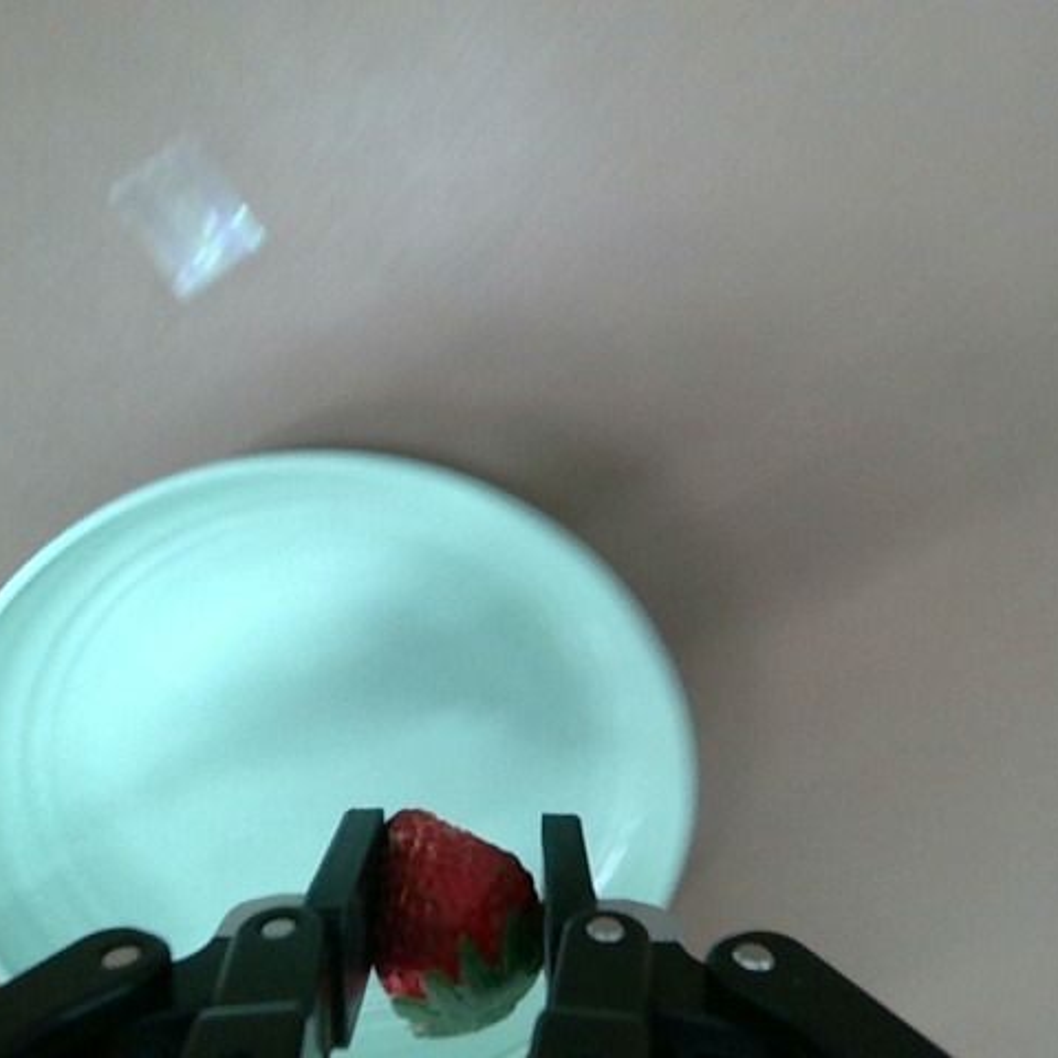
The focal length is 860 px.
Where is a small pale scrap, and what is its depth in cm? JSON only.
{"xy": [195, 225], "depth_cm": 20.9}
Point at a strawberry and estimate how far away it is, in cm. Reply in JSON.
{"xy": [455, 920], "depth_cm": 13.7}
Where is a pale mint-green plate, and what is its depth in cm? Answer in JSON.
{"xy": [270, 644], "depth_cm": 23.4}
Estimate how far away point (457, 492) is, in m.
0.208
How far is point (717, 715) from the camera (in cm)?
25.9
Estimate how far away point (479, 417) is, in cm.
22.8
